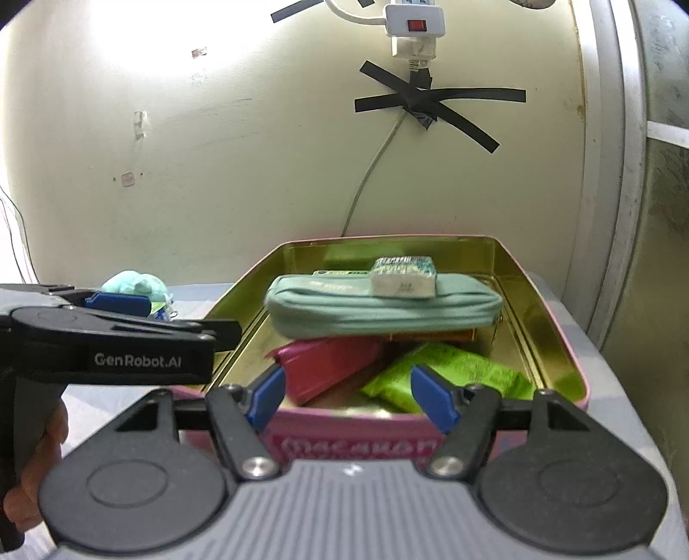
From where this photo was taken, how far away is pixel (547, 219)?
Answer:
39.2 cm
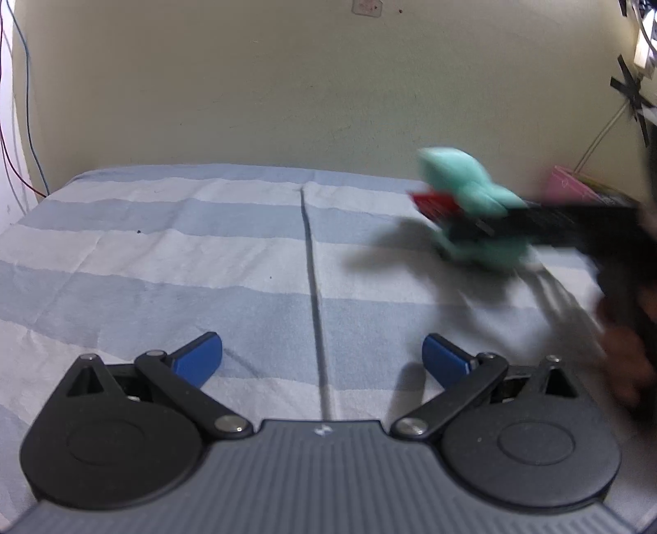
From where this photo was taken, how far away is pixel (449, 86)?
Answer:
28.7 cm
